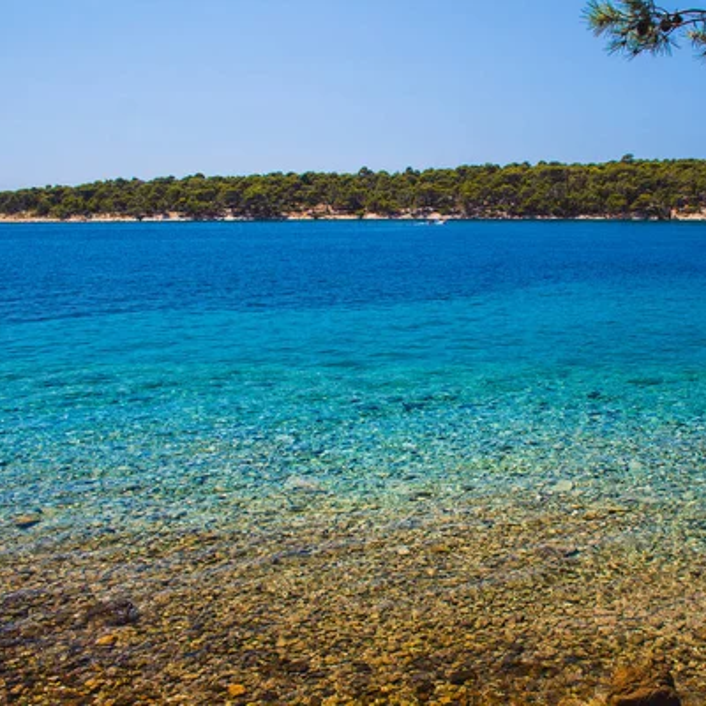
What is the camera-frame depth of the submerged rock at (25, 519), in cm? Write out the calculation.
Opposite edges: (13, 522), (41, 518)
Real size across the view: about 33.0 cm
Size in pixels = sqrt((41 - 13)^2 + (522 - 518)^2) = 28 px
Focal length: about 700 px
Distance from the camera = focal length * real size / size in pixels = 700 * 33.0 / 28 = 825.0 cm
